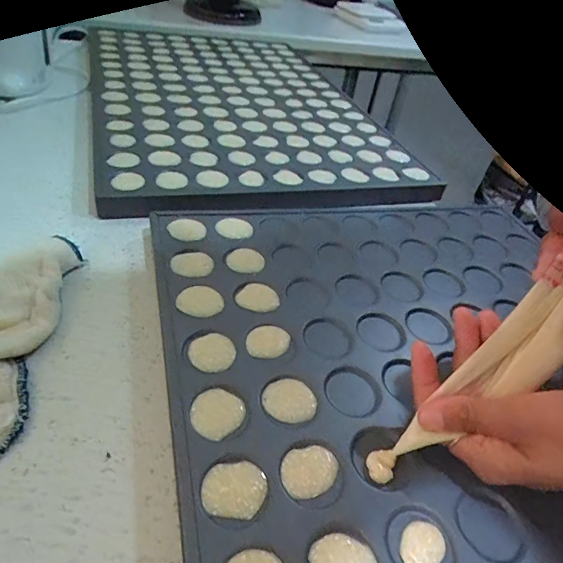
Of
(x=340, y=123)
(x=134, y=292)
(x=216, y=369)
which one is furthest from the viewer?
(x=340, y=123)

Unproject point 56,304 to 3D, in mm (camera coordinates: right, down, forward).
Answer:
(-160, 16, 302)

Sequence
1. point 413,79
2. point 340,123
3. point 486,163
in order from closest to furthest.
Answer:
1. point 340,123
2. point 413,79
3. point 486,163

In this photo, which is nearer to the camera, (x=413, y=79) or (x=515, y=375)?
(x=515, y=375)

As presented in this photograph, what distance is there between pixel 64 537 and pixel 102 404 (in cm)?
7.4

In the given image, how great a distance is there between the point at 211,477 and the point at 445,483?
12.9 centimetres

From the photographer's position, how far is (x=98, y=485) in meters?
0.230

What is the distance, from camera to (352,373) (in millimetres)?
284

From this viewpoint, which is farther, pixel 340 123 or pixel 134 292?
pixel 340 123

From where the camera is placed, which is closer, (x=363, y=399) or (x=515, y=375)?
(x=515, y=375)

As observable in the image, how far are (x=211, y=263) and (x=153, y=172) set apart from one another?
0.139 m

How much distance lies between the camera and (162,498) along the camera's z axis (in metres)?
0.230

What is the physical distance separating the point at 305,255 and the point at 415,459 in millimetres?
189

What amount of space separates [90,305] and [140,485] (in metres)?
0.144

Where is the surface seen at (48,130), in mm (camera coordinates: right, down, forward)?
(-314, -203, 572)

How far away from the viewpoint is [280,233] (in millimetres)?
388

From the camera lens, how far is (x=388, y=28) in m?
1.154

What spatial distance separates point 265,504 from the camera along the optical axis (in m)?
0.214

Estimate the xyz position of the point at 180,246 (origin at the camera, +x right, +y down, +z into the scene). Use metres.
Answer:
(-0.083, -0.029, 0.351)

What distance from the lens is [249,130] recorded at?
528mm

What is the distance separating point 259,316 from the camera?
30.9 cm

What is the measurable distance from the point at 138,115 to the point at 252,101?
6.52 inches

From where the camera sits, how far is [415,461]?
0.241 metres
